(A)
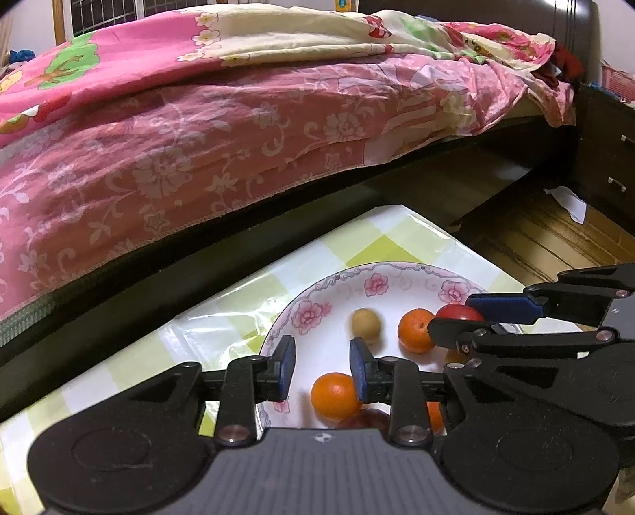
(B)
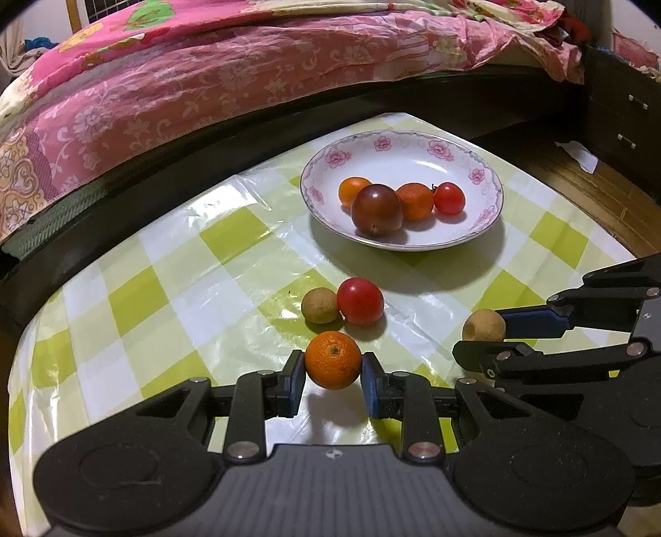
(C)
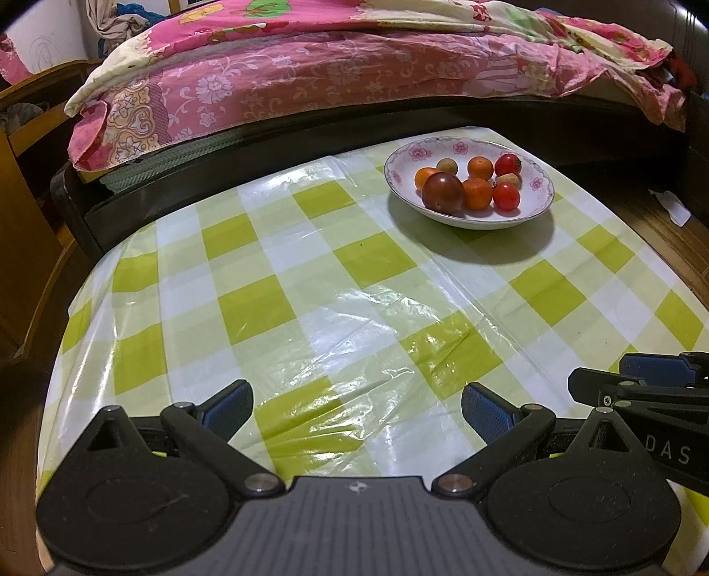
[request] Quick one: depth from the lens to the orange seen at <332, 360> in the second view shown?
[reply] Roughly 5.6 inches
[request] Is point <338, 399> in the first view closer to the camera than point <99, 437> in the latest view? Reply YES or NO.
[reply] NO
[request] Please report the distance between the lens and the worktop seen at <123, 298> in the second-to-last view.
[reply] Roughly 9.3 inches
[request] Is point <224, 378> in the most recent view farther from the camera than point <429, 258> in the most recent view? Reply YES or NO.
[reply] NO
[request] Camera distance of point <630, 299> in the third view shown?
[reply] Roughly 8.9 inches
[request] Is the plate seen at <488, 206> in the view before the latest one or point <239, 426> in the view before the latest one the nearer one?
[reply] Point <239, 426> in the view before the latest one
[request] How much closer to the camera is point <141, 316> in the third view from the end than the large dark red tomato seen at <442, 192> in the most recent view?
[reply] 2.7 inches
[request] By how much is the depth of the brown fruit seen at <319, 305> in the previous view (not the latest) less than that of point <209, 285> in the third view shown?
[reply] 3.2 inches
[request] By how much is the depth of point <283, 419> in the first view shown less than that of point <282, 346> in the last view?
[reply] 3.0 inches
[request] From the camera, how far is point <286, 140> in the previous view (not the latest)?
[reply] Roughly 13.3 inches
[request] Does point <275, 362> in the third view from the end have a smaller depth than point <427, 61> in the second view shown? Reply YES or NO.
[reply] YES
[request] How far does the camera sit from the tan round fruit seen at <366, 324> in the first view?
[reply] Roughly 8.2 inches
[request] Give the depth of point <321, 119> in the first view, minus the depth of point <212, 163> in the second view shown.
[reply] -2.1 inches
